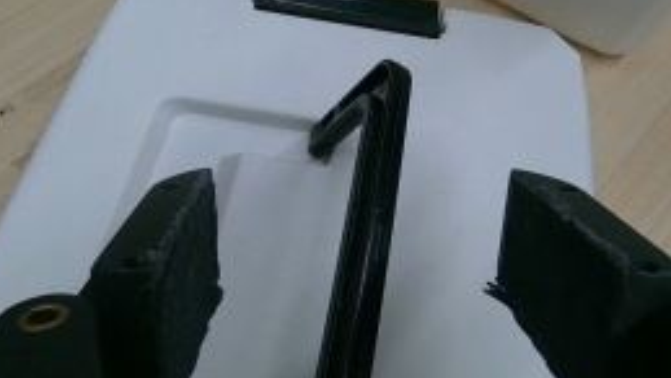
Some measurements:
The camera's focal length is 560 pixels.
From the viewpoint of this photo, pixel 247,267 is 16.4 cm away.
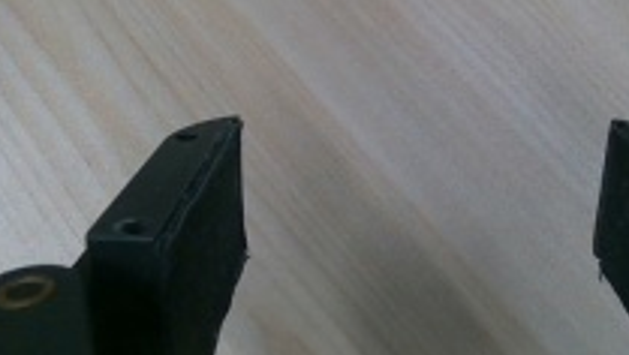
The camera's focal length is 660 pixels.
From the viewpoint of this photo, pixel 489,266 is 13.4 cm away.
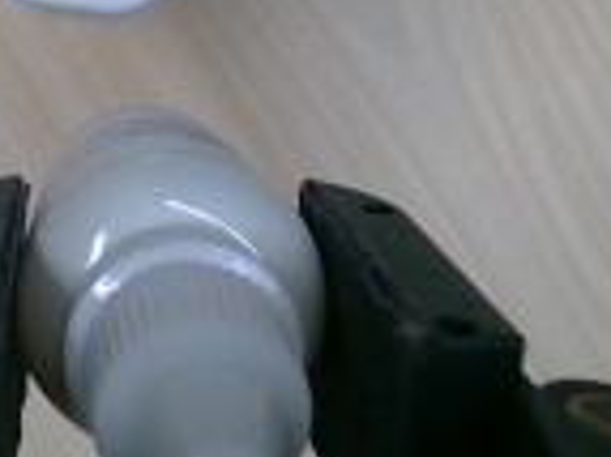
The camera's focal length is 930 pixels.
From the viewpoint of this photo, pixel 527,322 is 34.6 cm away.
